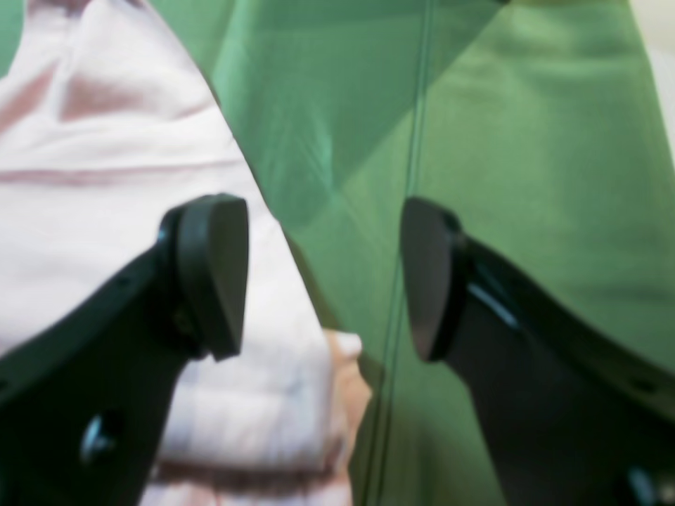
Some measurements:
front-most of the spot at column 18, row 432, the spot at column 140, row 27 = spot at column 18, row 432
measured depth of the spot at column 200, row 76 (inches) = 9.5
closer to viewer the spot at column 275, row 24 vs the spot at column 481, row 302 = spot at column 481, row 302
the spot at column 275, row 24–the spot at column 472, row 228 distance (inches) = 7.6
